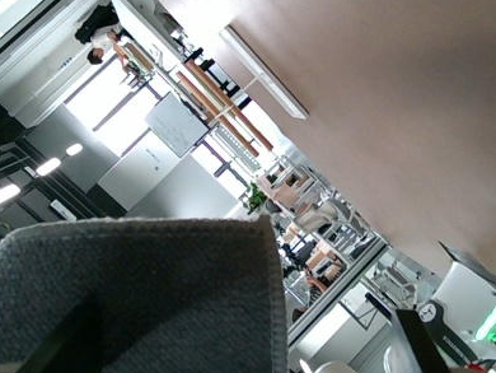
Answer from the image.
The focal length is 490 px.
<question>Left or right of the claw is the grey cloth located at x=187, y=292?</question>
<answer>Left</answer>
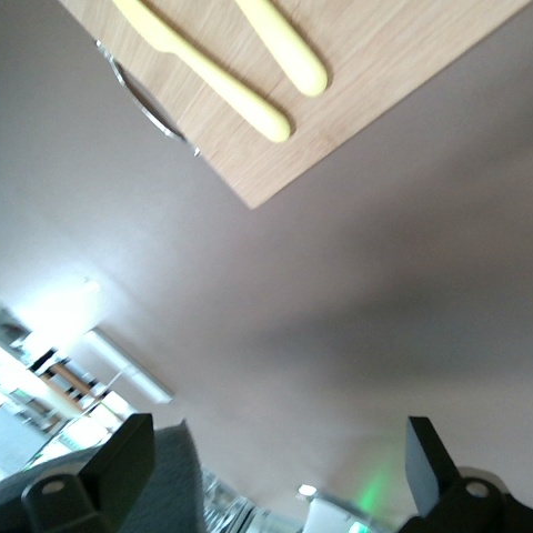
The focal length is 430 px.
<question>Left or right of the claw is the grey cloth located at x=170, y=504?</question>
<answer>Left</answer>
